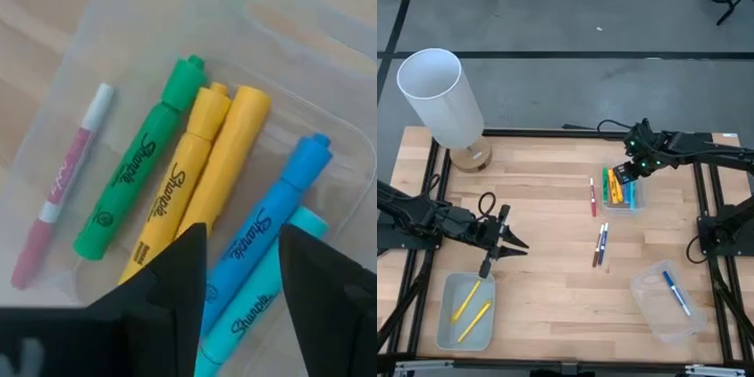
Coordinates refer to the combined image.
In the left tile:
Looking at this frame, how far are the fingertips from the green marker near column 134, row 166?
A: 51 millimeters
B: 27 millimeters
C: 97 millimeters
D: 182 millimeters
C
